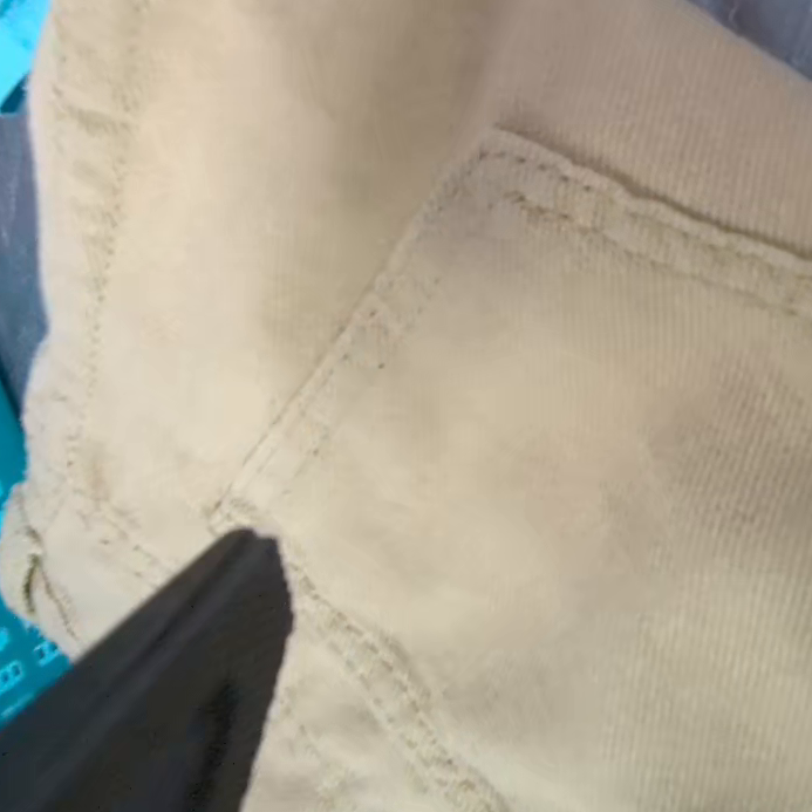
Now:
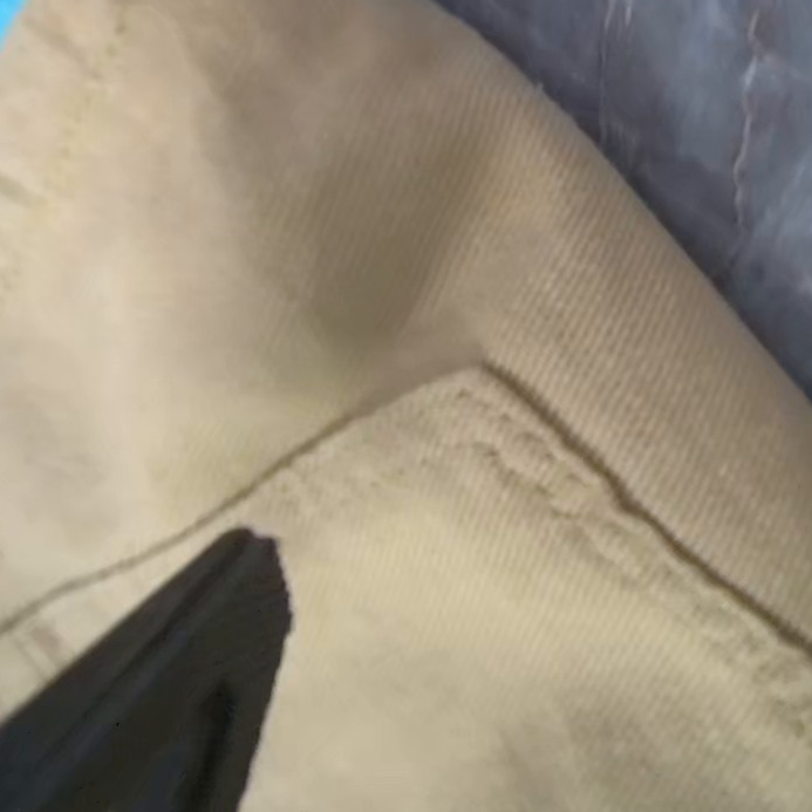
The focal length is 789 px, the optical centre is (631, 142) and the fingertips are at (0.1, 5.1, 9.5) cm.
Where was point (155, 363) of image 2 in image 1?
[242, 220]
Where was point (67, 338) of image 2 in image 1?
[174, 249]
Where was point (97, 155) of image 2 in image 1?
[159, 59]
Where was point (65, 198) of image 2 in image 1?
[142, 113]
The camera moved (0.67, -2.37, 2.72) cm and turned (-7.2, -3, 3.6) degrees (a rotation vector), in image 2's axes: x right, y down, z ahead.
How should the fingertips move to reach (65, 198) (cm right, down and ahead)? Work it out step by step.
In image 1: (142, 113)
Lens distortion: small
Without the rotation = (142, 113) rotated by (7.2, 3, -3.6) degrees = (189, 44)
Disparity in y = 44 − 198 = -154 px
Pixels from centre = 44 − 142 = -98 px
Depth = (focal length × move down − pixels from centre × move ahead) ÷ disparity = (789 × (-2.37) − (-98) × 2.72) ÷ (-154) = (-1869.93 − (-266.56)) ÷ (-154) = -1603.37 ÷ (-154) = 10.4 cm
Right of the camera = (x − centre x) × depth ÷ focal length = (65 − 631) × 10.4 ÷ 789 = -7.5 cm
Down from the camera = (y − centre y) × depth ÷ focal length = (198 − 142) × 10.4 ÷ 789 = 0.7 cm
From the fingertips = (right, down, depth) − fingertips = (-7.5, 0.7, 10.4) − (0.1, 5.1, 9.5) = (-7.6, -4.4, 0.9) cm
Between the fingers? no
